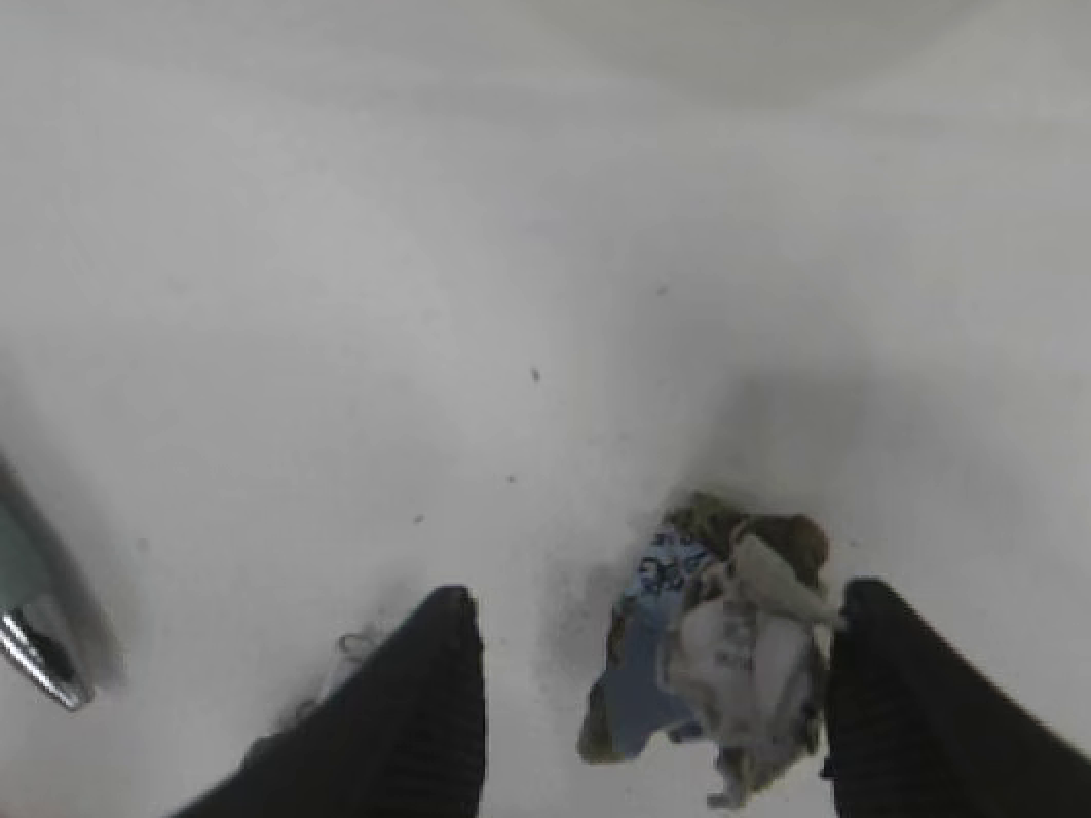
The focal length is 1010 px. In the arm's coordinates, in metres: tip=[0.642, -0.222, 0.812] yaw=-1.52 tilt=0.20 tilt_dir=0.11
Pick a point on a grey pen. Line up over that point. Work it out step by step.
Grey pen: at (38, 644)
Where the gripper would land: (651, 612)
Offset right in the picture ≈ -0.085 m
Offset up in the picture ≈ -0.012 m
Picture right, in the arm's axes = (cos(yaw), sin(yaw)) = (cos(-1.52), sin(-1.52)) = (0.051, -0.999)
Picture up, in the arm's axes = (-sin(yaw), cos(yaw)) = (0.999, 0.051)
Move = offset right * picture right + offset up * picture up = -0.085 * (0.051, -0.999) + (-0.012) * (0.999, 0.051) = (-0.016, 0.084) m
Target = tip + move = (0.642, -0.222) + (-0.016, 0.084) = (0.626, -0.138) m
Length of the move = sqrt((-0.016)^2 + 0.084^2) = 0.086 m
Lined up to begin with (within 0.02 m)? 0.086 >= 0.02, so no
